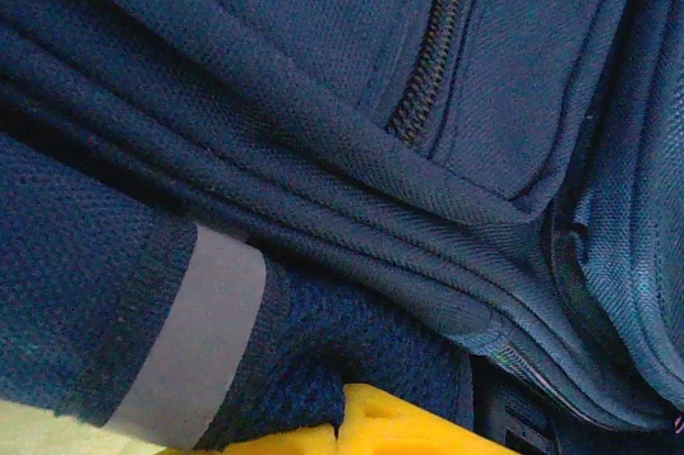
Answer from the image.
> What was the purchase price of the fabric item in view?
The photo cannot tell.
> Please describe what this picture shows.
The picture shows a close view of a dark blue fabric bag with zippers and a grey strip, with yellow gripper parts at the bottom edge.
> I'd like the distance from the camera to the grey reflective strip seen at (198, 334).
Approx. 0.071m
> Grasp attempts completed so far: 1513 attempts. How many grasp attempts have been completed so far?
A total of 1513 grasp attempts have been completed so far.
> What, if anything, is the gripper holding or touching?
Possibly touching the dark blue fabric
